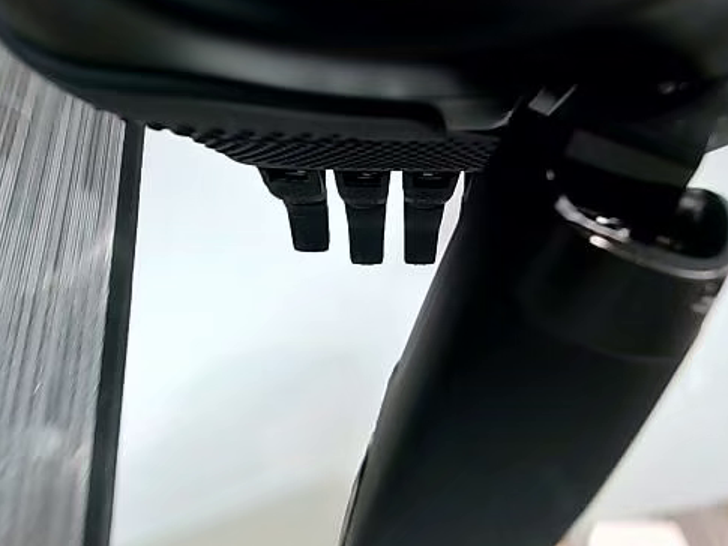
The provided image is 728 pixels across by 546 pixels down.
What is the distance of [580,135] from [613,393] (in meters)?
0.038

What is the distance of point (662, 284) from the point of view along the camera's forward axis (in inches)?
2.26

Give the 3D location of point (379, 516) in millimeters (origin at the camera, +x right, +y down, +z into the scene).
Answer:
(4, 54, 103)

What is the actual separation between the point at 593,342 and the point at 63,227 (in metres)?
0.753

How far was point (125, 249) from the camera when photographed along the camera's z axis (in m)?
0.723

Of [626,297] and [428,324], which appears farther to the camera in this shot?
[428,324]

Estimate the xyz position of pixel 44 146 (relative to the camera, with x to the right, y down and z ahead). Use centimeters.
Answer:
(-45.7, -18.3, 69.2)

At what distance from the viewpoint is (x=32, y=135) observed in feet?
2.241

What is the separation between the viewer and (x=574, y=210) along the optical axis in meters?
0.059

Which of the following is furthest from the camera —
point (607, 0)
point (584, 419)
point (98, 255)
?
point (98, 255)

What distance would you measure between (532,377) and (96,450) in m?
0.654

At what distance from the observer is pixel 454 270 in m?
0.073

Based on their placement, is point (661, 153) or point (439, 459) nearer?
point (661, 153)

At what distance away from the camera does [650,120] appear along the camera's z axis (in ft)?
0.186

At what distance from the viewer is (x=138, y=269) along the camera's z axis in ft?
2.376

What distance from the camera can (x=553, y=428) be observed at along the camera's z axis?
7.2cm

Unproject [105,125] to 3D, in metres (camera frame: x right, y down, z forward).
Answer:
(-0.424, -0.245, 0.786)

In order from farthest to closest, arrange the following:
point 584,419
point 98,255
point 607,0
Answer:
1. point 98,255
2. point 584,419
3. point 607,0

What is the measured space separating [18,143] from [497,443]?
79.6 cm

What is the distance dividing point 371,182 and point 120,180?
73.5 centimetres

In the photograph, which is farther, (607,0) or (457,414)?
(457,414)

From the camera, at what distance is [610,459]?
7.5cm

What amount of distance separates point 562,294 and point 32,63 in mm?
76
